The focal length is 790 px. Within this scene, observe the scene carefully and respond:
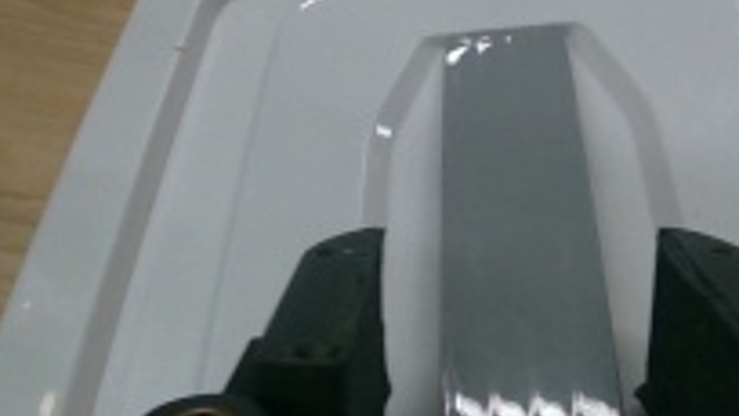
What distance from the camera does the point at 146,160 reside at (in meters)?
0.169

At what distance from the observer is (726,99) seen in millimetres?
152

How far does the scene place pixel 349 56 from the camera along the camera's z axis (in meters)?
0.182

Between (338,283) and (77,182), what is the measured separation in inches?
4.01

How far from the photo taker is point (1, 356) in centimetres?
14.4

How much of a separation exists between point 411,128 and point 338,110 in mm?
17

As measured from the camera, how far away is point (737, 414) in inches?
2.76

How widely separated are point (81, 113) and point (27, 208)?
28 millimetres

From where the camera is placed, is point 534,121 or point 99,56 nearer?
point 534,121

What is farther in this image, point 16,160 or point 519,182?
point 16,160

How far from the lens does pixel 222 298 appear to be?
0.138 m

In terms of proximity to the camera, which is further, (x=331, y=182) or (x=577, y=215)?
(x=331, y=182)

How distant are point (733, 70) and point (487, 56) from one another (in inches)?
2.01

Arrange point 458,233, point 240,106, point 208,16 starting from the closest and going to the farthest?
point 458,233, point 240,106, point 208,16

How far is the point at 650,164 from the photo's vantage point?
0.139 metres

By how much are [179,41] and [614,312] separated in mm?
125

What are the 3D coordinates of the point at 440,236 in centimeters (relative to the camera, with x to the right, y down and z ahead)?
(1.3, 0.5, 13.5)

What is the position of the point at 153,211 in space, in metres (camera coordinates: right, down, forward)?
(-0.042, 0.001, 0.163)

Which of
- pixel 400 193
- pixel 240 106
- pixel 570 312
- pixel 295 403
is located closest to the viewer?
pixel 295 403

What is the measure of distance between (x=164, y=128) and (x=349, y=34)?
0.047 meters

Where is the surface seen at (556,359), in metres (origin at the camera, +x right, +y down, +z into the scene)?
(0.025, 0.020, 0.100)

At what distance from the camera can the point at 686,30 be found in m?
0.167

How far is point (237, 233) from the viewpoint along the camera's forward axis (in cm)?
14.9
